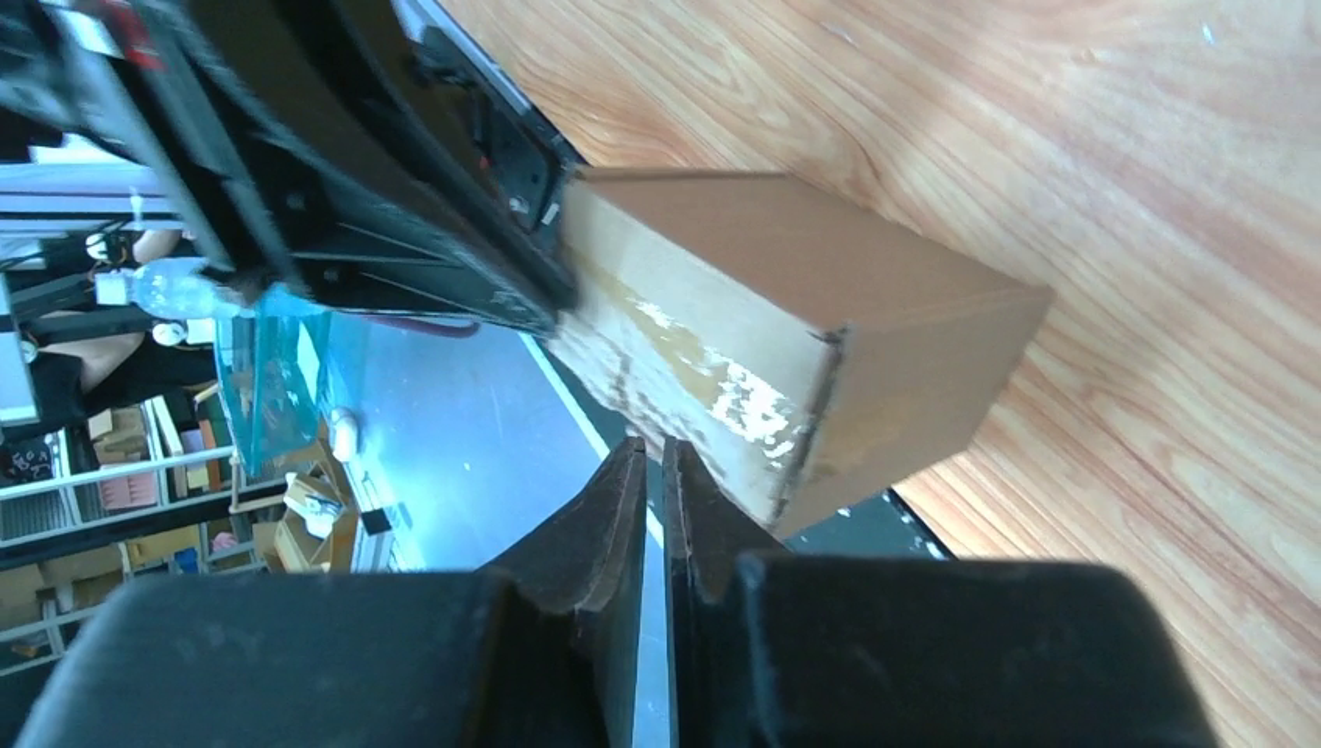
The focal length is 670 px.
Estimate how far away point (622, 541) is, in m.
0.086
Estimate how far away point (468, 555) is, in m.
0.573
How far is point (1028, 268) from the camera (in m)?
0.203
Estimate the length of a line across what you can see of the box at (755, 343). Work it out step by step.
Actual size ~ 13.6 cm
Edge pixels: (576, 265), (971, 438)
Size in the image = sqrt((971 - 576)**2 + (438 - 265)**2) = 431 px
